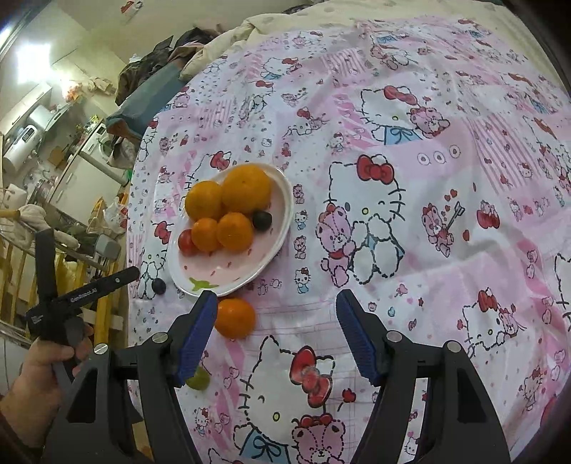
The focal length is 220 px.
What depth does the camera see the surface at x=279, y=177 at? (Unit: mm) 265 millimetres
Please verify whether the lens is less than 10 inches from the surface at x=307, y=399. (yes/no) yes
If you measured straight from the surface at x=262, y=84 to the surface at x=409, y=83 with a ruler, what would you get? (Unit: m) 0.302 metres
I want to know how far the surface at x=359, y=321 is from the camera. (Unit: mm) 85 millimetres
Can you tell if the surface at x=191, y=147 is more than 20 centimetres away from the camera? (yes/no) yes
